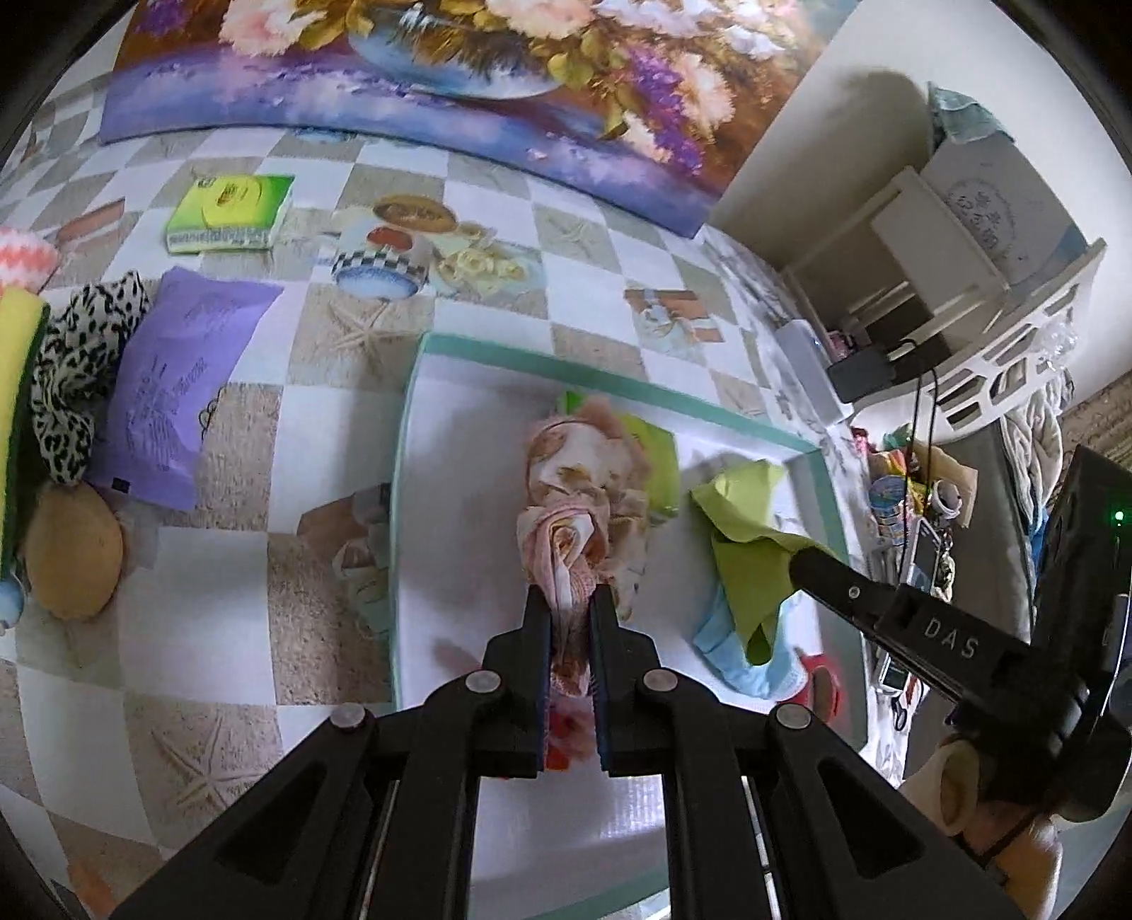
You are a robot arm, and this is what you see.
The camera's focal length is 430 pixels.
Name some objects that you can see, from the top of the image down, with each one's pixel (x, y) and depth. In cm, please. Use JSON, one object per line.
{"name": "red object", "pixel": [399, 240], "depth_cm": 20.4}
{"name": "green cloth", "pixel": [753, 558], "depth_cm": 19.7}
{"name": "light blue cloth", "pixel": [784, 676], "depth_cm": 20.2}
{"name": "red object", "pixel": [823, 693], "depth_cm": 23.5}
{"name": "red object", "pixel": [555, 759], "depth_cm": 13.4}

